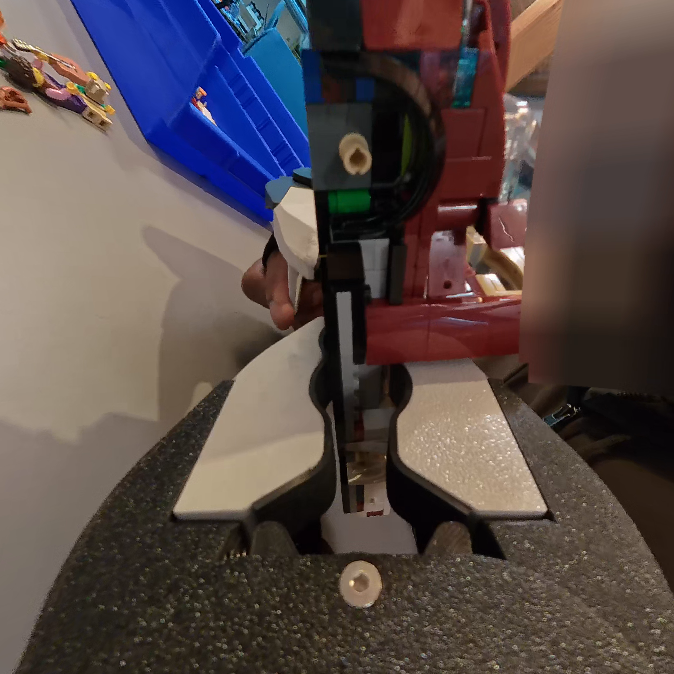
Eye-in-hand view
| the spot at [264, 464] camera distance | 7.2 centimeters |
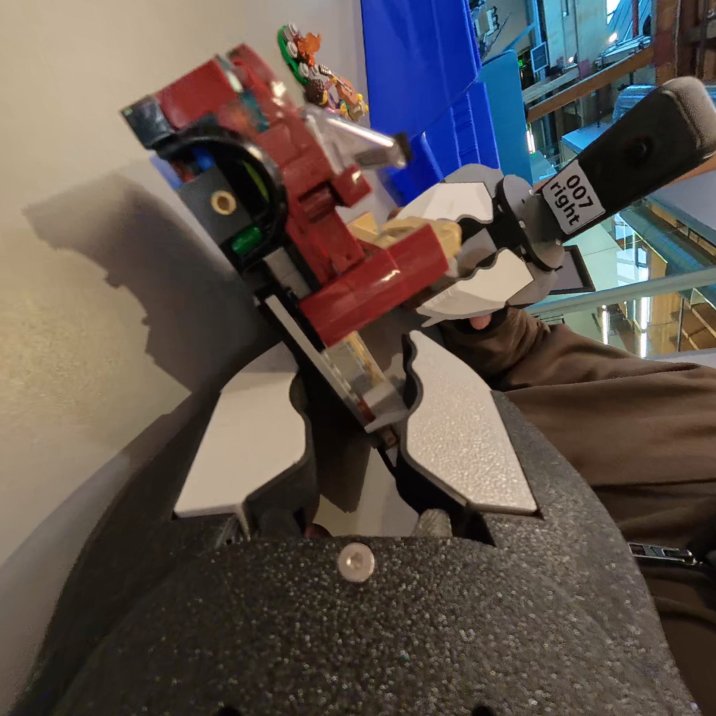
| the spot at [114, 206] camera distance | 9.9 centimeters |
